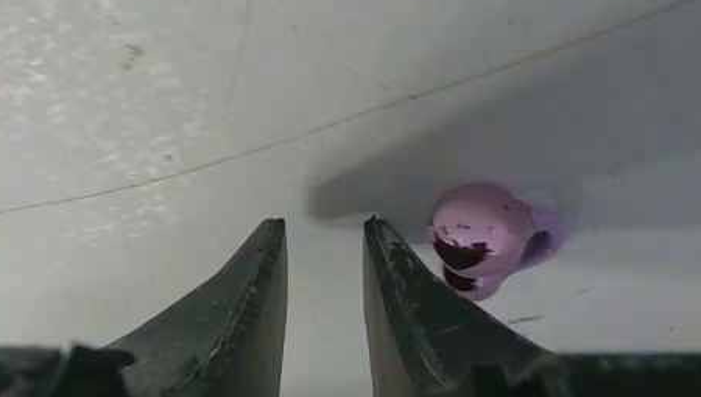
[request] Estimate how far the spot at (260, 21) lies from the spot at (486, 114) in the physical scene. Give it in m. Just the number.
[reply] 0.044
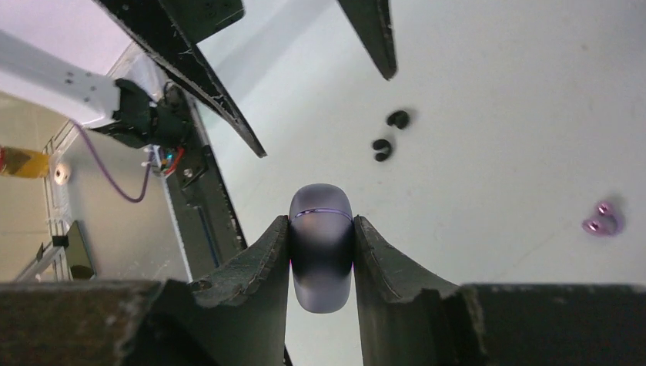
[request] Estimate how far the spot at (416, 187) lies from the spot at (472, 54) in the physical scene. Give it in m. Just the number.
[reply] 0.156
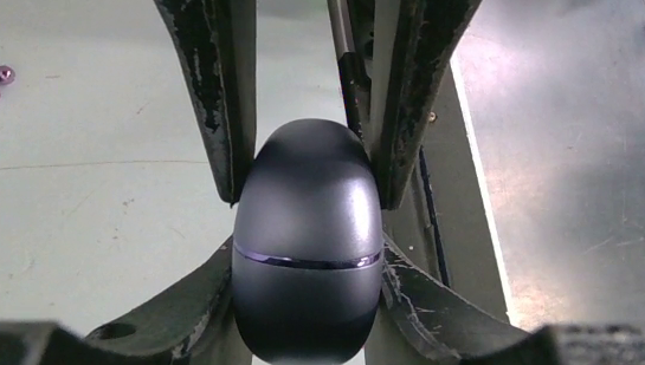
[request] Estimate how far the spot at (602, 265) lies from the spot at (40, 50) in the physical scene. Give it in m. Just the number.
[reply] 0.543
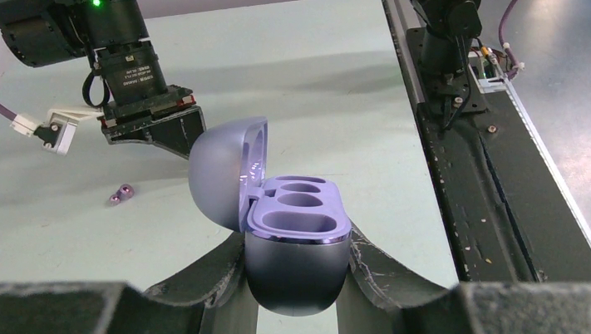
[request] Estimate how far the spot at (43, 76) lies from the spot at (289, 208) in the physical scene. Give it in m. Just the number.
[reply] 0.732
